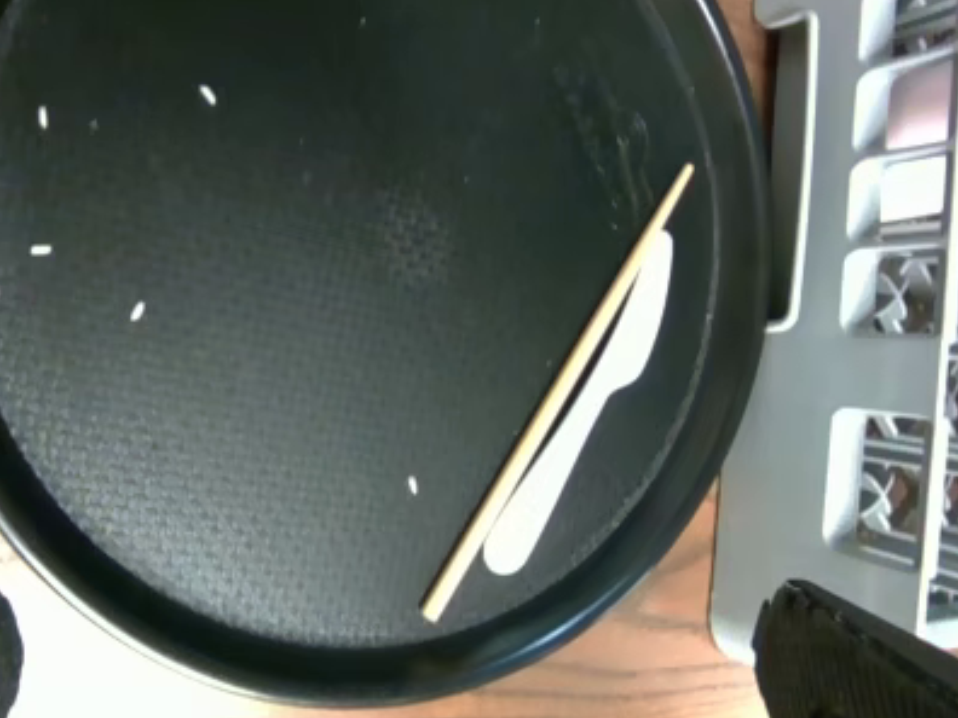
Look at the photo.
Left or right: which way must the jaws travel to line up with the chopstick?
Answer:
Looks like right.
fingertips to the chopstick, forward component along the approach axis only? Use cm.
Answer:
19.3 cm forward.
